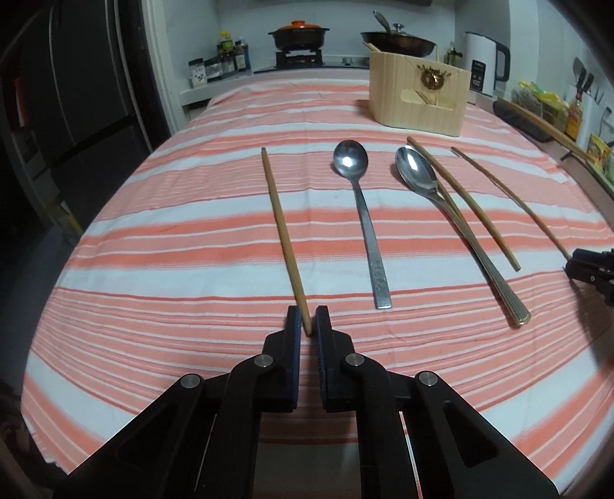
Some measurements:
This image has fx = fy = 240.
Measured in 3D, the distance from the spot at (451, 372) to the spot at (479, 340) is 1 inch.
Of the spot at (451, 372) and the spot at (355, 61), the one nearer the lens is the spot at (451, 372).
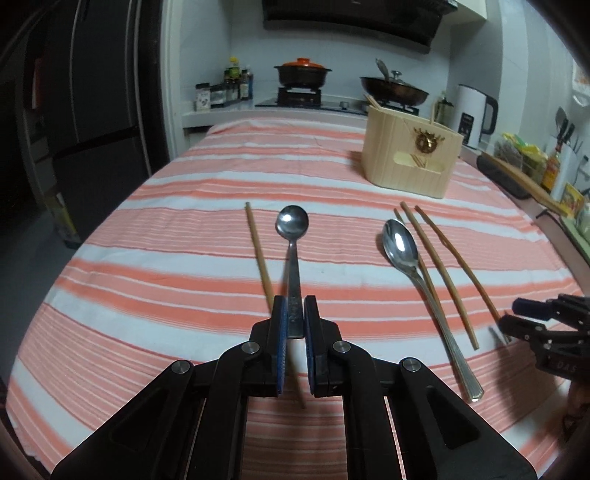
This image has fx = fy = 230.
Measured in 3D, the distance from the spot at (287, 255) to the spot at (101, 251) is 9 inches.
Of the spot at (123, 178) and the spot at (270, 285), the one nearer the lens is the spot at (270, 285).
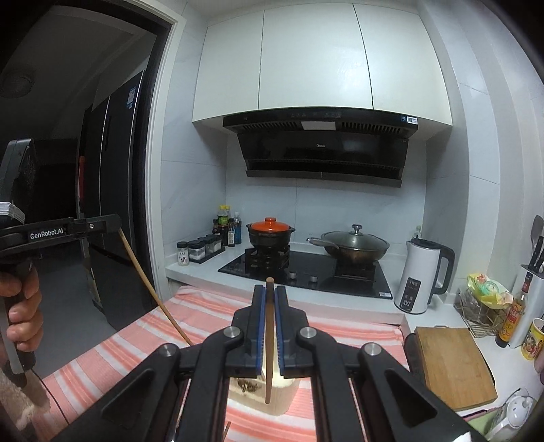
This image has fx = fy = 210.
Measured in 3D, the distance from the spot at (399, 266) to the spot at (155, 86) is 61 inches.
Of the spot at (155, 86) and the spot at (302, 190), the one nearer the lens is the spot at (155, 86).
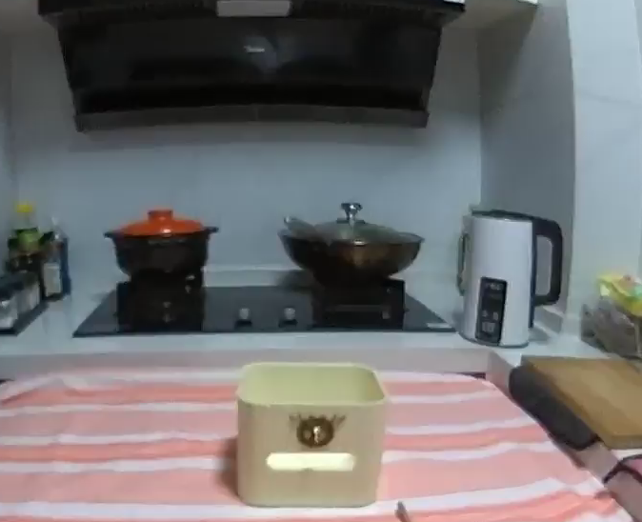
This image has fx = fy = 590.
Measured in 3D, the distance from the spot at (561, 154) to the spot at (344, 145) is 23 inches.
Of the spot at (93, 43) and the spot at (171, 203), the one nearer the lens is the spot at (93, 43).
